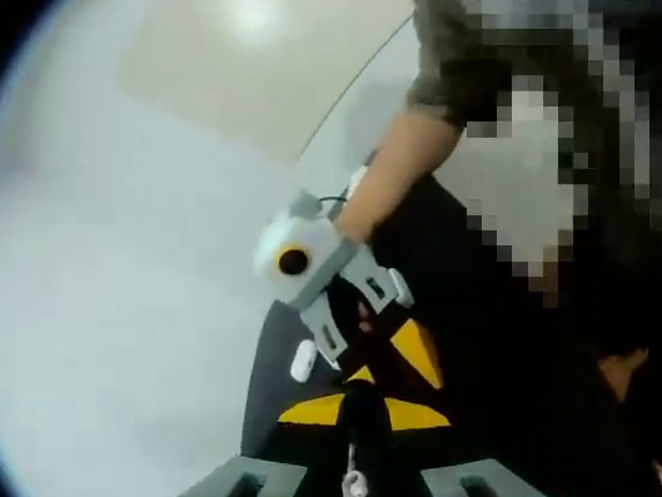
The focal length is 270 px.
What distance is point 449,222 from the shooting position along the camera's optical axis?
219 millimetres

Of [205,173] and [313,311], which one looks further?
[205,173]

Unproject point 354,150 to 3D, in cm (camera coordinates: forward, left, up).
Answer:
(66.0, -5.6, 25.7)

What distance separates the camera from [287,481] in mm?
45

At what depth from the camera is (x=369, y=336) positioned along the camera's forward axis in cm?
18.6

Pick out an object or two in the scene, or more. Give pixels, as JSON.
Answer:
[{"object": "small white earphone", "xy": [354, 485]}]

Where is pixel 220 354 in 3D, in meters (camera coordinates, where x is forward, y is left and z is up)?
(0.702, 0.341, -0.307)

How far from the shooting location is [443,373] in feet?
0.439

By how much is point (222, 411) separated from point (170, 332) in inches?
10.72

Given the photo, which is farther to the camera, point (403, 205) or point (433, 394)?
point (403, 205)

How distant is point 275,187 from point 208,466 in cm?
74.2

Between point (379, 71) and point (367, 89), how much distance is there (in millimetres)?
60

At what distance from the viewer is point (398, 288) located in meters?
0.180

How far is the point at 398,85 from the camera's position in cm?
57.2

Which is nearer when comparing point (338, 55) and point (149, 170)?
point (338, 55)

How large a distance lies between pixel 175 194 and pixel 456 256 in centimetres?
77.9

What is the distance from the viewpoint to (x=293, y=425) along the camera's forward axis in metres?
0.075

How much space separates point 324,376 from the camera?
28.3 centimetres
